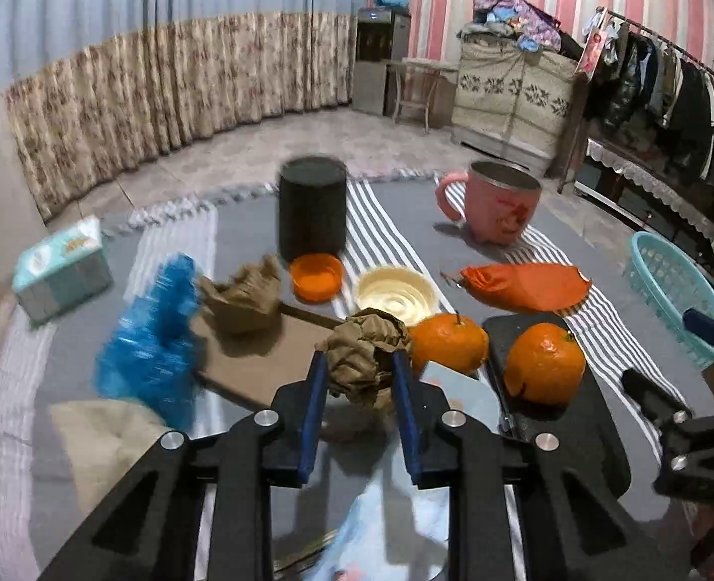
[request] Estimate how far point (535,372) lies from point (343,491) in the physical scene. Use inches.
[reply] About 5 in
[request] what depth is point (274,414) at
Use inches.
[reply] About 3 in
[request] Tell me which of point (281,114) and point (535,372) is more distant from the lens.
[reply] Point (281,114)
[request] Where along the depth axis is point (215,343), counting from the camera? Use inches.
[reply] About 8 in
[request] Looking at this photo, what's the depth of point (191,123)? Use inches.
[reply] About 69 in
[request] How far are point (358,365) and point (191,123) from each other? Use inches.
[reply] About 93 in
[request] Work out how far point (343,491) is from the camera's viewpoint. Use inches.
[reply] About 5 in
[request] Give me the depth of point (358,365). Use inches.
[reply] About 5 in
